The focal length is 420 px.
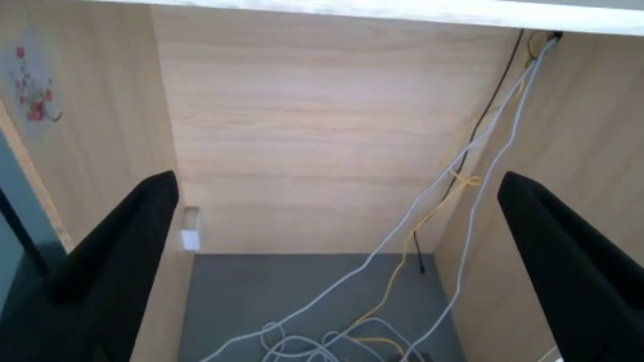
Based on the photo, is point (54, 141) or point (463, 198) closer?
point (54, 141)

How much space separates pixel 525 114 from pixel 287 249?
0.74 meters

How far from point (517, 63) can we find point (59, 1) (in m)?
0.82

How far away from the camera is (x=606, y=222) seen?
72.6 centimetres

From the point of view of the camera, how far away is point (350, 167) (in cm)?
110.0

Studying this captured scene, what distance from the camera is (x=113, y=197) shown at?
1.962 feet

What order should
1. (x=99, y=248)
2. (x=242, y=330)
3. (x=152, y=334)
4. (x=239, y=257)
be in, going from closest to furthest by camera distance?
(x=99, y=248) < (x=152, y=334) < (x=242, y=330) < (x=239, y=257)

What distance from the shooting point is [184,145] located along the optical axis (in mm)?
1006

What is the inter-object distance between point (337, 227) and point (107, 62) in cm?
81.7

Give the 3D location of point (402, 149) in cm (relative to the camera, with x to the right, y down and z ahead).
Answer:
(19.9, -7.4, 107.1)

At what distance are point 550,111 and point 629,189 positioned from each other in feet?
0.77

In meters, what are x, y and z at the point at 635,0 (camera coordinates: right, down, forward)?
(0.228, -0.131, 0.329)

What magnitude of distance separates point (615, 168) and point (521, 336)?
419 mm

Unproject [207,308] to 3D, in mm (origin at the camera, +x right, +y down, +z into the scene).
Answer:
(-313, 353, 1171)

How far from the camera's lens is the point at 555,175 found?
0.84m

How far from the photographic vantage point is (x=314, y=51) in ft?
2.88

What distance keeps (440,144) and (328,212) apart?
0.35 meters

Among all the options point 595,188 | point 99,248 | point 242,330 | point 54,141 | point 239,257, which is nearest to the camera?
point 99,248

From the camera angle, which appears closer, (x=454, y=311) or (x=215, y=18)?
(x=215, y=18)

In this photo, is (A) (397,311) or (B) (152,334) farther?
(A) (397,311)

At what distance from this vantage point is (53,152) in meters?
0.42

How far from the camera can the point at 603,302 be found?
0.284 feet

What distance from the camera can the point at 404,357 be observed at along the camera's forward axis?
3.707 ft
